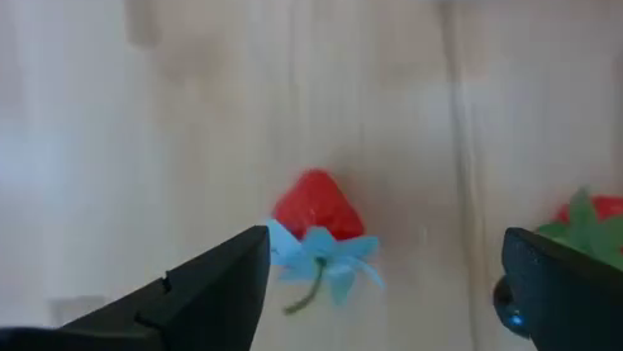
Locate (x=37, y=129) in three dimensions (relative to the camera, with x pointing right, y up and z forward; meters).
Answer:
(-0.118, 0.020, 0.189)

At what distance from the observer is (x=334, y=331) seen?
0.167 meters

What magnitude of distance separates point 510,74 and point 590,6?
3.8cm

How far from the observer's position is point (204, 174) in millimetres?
177

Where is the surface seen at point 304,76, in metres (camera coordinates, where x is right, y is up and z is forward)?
(-0.002, 0.040, 0.167)

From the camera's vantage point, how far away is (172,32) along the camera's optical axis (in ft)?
0.587

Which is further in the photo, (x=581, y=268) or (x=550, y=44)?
(x=550, y=44)

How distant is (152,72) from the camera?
0.180 meters

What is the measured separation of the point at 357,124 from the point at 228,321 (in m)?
0.100

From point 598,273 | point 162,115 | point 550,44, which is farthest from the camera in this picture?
point 162,115

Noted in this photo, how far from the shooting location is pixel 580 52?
0.144 m

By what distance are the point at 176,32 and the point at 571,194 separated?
0.173m

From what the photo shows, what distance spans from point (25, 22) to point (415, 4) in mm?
167

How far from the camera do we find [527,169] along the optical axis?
0.489 feet

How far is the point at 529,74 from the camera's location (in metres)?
0.148

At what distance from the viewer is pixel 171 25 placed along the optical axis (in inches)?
7.05

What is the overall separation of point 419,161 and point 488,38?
0.176 ft

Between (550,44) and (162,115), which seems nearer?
(550,44)

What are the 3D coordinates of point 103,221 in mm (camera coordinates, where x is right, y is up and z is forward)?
(-89, -20, 185)

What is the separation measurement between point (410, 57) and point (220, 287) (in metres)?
0.118

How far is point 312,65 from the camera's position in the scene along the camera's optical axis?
16.6cm

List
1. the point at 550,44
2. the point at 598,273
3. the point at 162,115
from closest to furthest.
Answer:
the point at 598,273 → the point at 550,44 → the point at 162,115

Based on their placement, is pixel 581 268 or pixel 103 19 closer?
pixel 581 268
